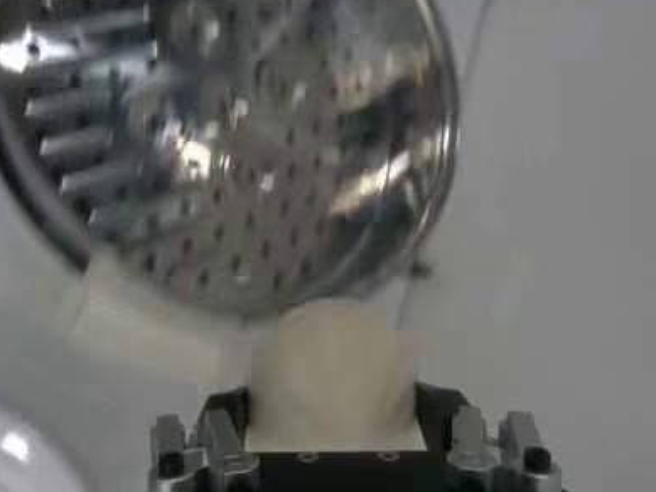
Find the depth of point (275, 142).
[A] 400 mm
[B] 188 mm
Answer: A
I need to know which is nearer the camera, point (61, 37) or point (629, 211).
[A] point (629, 211)
[B] point (61, 37)
Answer: B
Which of these two is further from the camera: point (429, 184), point (575, 417)?
[A] point (429, 184)
[B] point (575, 417)
Answer: B
How far is point (575, 417) from point (429, 184)?
[A] 278 mm
[B] 438 mm
Answer: A
